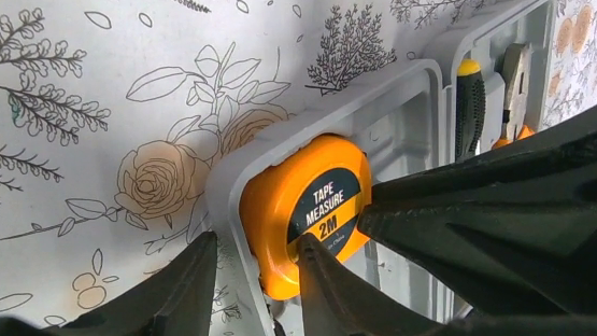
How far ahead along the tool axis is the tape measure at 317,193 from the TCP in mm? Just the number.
11
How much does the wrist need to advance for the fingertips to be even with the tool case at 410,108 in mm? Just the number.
71
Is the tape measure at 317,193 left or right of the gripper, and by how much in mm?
right 22
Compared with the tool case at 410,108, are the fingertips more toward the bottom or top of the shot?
bottom
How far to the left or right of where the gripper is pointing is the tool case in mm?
right 71
